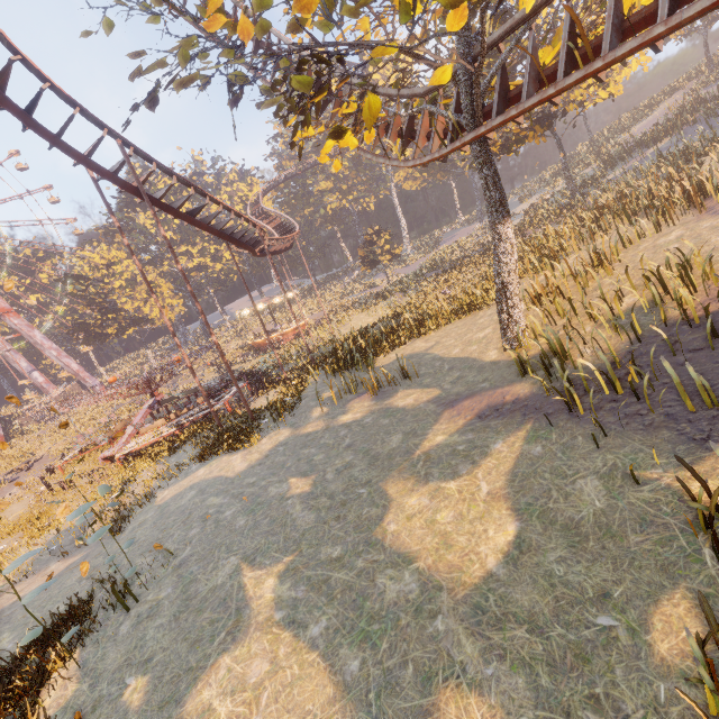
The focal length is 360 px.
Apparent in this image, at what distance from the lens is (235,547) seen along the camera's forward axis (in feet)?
26.4

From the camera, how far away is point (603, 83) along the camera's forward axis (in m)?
23.8

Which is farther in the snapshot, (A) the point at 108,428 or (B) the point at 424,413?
(A) the point at 108,428

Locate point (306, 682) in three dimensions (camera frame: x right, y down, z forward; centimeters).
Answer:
(-71, 432, 481)

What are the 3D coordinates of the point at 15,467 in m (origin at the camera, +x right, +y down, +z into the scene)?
(-29.26, 9.21, 30.55)

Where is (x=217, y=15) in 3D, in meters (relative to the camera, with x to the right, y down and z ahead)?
(-2.84, -6.88, 7.19)

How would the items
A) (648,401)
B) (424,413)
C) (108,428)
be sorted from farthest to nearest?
(108,428)
(424,413)
(648,401)

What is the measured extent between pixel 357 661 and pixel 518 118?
11208 millimetres

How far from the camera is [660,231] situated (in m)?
13.9

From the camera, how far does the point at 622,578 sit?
4.56m

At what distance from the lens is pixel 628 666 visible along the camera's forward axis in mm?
3775

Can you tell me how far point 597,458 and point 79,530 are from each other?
1676 cm

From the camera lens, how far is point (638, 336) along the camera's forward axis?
8.62 meters

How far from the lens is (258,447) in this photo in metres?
13.2

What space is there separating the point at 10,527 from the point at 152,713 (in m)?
16.1

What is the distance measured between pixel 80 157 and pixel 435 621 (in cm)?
1694

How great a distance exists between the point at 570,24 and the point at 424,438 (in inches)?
390

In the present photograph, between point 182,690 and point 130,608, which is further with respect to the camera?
point 130,608

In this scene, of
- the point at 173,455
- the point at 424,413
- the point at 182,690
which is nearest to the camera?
the point at 182,690

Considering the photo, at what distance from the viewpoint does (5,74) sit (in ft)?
35.7

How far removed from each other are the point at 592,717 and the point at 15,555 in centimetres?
1754

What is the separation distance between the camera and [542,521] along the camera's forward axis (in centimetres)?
579

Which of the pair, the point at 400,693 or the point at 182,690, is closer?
the point at 400,693
